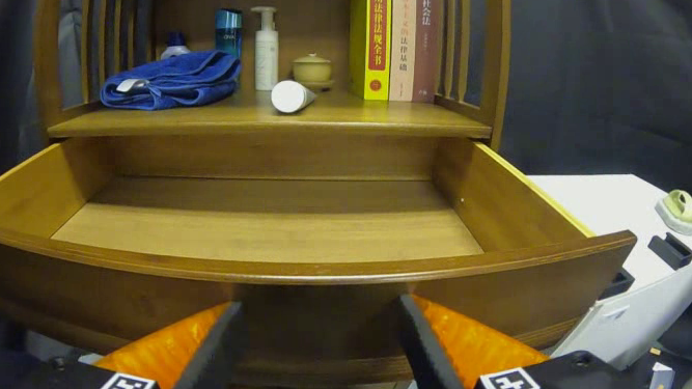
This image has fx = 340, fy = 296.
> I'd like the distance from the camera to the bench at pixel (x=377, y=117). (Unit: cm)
37.9
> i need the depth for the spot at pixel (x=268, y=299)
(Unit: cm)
13.5
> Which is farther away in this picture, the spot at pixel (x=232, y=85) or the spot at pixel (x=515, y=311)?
spot at pixel (x=232, y=85)
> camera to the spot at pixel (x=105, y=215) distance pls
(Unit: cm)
36.2
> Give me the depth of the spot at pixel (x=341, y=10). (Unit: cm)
59.5
